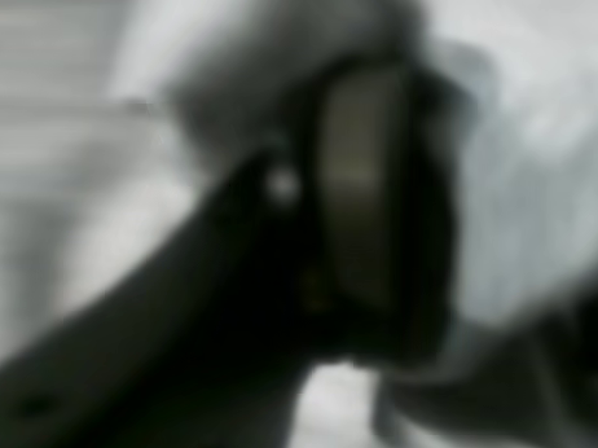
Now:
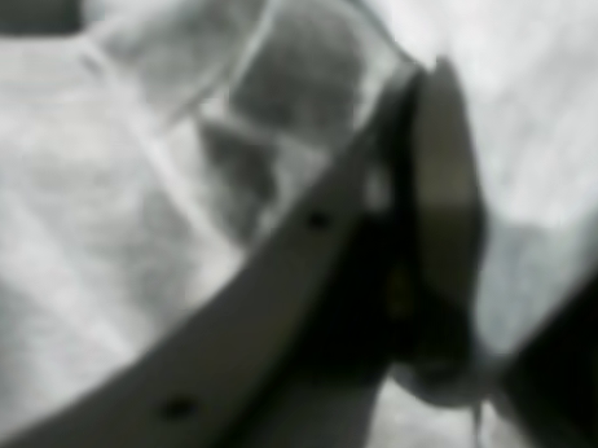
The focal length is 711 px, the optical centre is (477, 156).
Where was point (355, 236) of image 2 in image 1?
on the gripper
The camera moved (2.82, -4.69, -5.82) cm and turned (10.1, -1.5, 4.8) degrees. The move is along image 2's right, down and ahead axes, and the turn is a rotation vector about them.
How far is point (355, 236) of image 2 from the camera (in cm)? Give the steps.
Match in image 1: it moves with the camera, so can't triangulate
Estimated depth ≈ 8.2 cm
